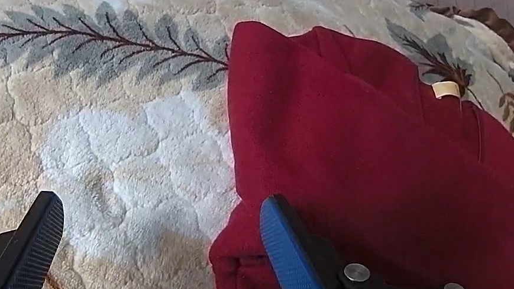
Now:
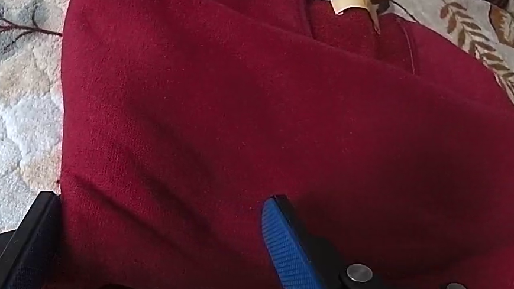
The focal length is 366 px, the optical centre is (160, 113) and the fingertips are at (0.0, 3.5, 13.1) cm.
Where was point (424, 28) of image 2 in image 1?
[488, 115]
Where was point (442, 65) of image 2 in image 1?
[499, 151]
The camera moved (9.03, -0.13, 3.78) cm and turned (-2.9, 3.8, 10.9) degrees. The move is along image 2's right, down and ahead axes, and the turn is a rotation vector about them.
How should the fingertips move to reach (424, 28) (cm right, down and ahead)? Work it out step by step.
Same point in image 1: (488, 115)
Lens distortion: too large to triangulate
Estimated depth ≈ 23.0 cm
Right of the camera ≈ 21.1 cm
Down from the camera ≈ -6.8 cm
Offset = (right, down, depth) − fingertips = (21.1, -6.8, 23.0) − (0.0, 3.5, 13.1) = (21.1, -10.3, 9.9) cm
Would the fingertips close on that exact spot? no
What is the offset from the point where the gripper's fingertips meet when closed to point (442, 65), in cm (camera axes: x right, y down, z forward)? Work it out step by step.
Same point in image 1: (499, 151)
Lens distortion: too large to triangulate
Estimated depth ≈ 21.9 cm
Right of the camera ≈ 21.9 cm
Down from the camera ≈ -3.7 cm
Offset = (right, down, depth) − fingertips = (21.9, -3.7, 21.9) − (0.0, 3.5, 13.1) = (21.9, -7.2, 8.8) cm
Would the fingertips close on that exact spot? no
